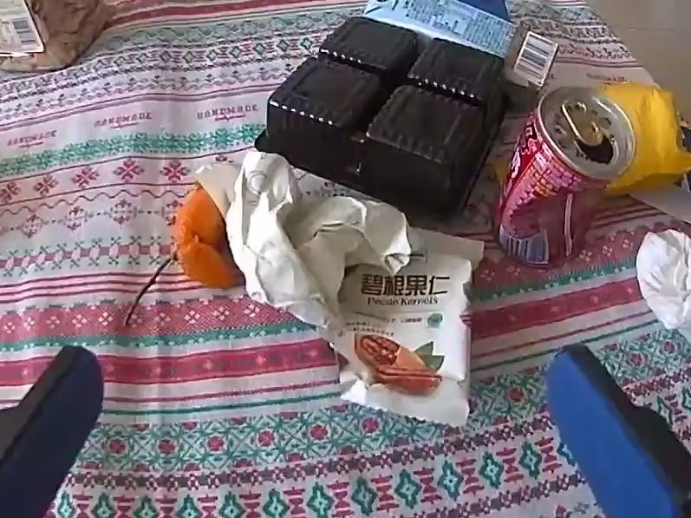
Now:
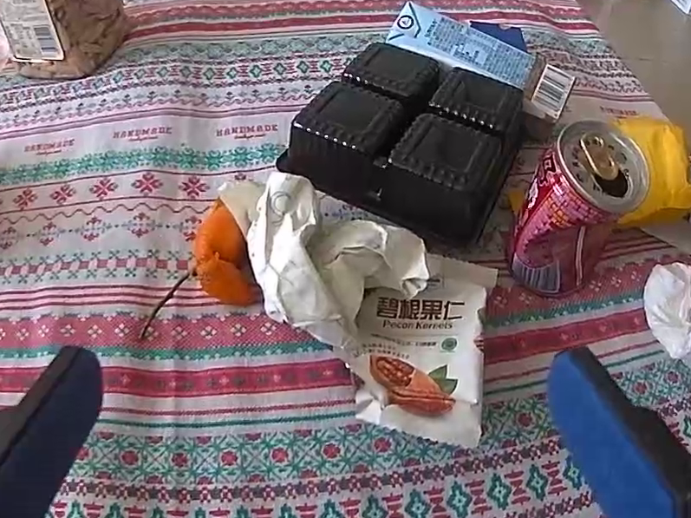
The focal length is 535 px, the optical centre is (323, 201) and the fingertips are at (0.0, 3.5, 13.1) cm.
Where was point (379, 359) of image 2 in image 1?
[363, 338]
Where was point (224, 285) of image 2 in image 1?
[206, 269]
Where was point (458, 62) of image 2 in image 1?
[437, 32]
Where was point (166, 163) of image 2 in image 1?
[147, 149]
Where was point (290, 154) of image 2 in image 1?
[267, 133]
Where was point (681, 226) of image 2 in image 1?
[672, 192]
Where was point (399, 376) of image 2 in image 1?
[384, 354]
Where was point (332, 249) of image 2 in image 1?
[311, 226]
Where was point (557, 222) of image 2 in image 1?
[540, 191]
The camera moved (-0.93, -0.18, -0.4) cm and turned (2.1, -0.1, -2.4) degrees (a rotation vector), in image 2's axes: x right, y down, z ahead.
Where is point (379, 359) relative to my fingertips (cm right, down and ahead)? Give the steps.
Match in image 1: (363, 338)
Lens distortion: small
Corrected for the turn = (363, 338) rotated by (-2.1, 0.1, 2.4) degrees = (358, 361)
Disparity in x = 358 - 379 = -21 px
Pixels from centre = 358 - 323 = 35 px
Depth = (focal length * move right - pixels from centre * move ahead) / disparity = (535 * (-0.93) - 35 * (-0.4)) / (-21) = (-497.55 - (-14)) / (-21) = -483.55 / (-21) = 23.0 cm
Right of the camera: about 2.5 cm
Down from the camera: about 7.0 cm
From the fingertips = (right, down, depth) - fingertips = (2.5, 7.0, 23.0) - (0.0, 3.5, 13.1) = (2.5, 3.5, 9.9) cm
Between the fingers? no
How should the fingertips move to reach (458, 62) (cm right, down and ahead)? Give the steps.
Match in image 1: (437, 32)
Lens distortion: small
Corrected for the turn = (437, 32) rotated by (-2.1, 0.1, 2.4) degrees = (443, 58)
Disparity in x = 443 - 458 = -15 px
Pixels from centre = 443 - 323 = 120 px
Depth = (focal length * move right - pixels from centre * move ahead) / disparity = (535 * (-0.93) - 120 * (-0.4)) / (-15) = (-497.55 - (-48)) / (-15) = -449.55 / (-15) = 30.0 cm
Right of the camera: about 7.9 cm
Down from the camera: about -8.2 cm
From the fingertips = (right, down, depth) - fingertips = (7.9, -8.2, 30.0) - (0.0, 3.5, 13.1) = (7.9, -11.7, 16.9) cm
Between the fingers? no
